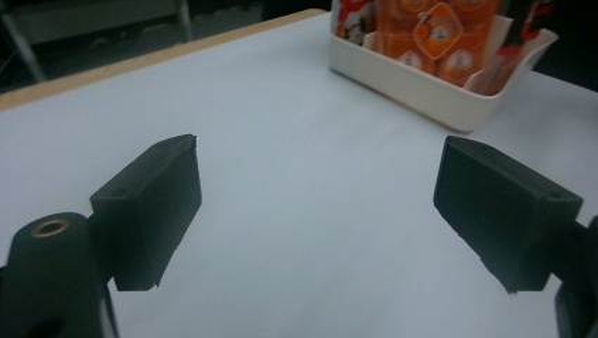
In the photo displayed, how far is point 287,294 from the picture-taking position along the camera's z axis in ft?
0.65

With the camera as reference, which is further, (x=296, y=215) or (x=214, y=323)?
(x=296, y=215)

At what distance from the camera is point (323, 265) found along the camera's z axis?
0.22m

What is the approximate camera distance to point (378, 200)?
26.6cm

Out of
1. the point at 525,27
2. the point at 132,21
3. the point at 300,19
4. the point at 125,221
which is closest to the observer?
the point at 125,221

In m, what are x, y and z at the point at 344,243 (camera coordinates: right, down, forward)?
(0.034, 0.056, 0.231)

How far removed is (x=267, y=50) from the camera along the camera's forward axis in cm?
47.2

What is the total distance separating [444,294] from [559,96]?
0.40 metres

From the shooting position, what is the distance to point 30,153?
27.2cm

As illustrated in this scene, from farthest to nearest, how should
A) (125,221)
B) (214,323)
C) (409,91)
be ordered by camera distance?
1. (409,91)
2. (214,323)
3. (125,221)

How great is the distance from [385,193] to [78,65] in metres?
2.00

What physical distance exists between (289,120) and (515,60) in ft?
0.78

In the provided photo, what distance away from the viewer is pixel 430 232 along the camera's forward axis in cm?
24.6

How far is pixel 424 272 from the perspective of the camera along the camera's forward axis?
0.22 m

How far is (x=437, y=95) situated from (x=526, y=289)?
0.30m

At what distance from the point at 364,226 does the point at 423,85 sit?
0.19 meters

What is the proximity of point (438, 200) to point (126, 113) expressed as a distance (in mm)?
330

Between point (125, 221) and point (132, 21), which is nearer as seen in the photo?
point (125, 221)

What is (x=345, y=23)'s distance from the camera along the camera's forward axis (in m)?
0.38

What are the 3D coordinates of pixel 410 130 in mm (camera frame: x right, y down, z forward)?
(126, -43, 347)

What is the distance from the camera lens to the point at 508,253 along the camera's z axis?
7.5cm

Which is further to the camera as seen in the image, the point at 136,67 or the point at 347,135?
the point at 136,67

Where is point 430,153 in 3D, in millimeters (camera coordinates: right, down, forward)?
(137, -16, 320)
